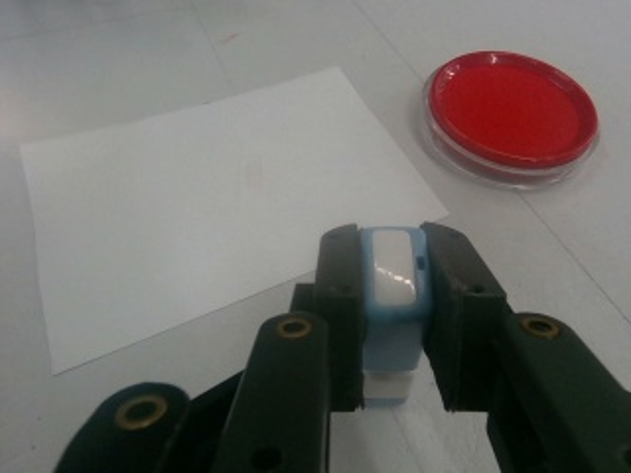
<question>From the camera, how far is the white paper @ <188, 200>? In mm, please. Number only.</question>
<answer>172</answer>
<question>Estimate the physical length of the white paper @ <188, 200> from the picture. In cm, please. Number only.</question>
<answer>14.9</answer>
